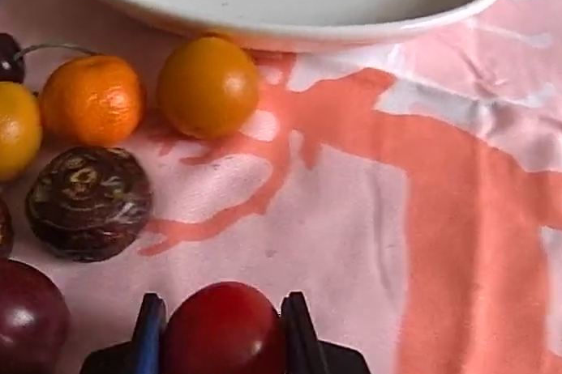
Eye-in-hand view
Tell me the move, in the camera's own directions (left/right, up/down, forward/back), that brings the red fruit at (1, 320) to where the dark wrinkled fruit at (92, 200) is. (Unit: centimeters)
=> Right by 1.6 centimeters, up by 3.0 centimeters, forward by 3.4 centimeters.
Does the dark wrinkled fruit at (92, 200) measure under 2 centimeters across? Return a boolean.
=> False
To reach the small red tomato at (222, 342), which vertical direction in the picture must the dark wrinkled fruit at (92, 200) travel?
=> Down.
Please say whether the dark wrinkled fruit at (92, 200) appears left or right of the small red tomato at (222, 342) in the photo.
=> Left.
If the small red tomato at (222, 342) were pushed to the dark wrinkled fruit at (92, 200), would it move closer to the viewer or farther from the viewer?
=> Farther.
